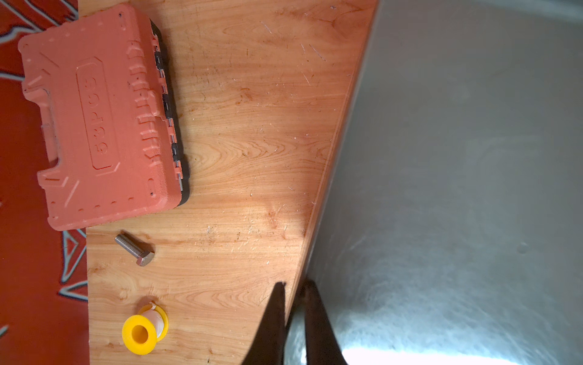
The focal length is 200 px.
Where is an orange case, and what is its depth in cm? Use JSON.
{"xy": [96, 84], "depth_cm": 27.0}
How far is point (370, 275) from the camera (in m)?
0.092
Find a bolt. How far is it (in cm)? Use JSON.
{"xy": [144, 256], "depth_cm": 31.4}
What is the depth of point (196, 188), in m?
0.318
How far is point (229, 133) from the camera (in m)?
0.311
